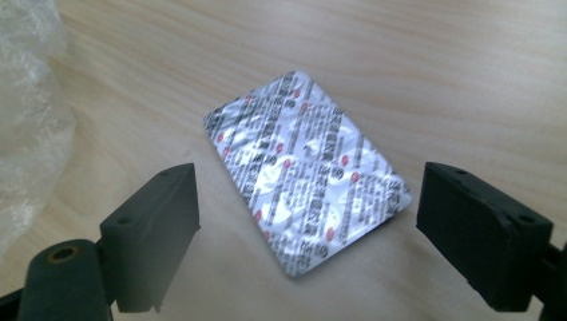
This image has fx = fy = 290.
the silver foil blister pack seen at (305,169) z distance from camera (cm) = 12.2
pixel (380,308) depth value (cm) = 10.3
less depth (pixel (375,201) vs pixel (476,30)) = pixel (375,201)
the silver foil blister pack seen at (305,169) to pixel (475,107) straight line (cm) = 9.0
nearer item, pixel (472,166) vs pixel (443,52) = pixel (472,166)
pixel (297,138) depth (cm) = 13.0
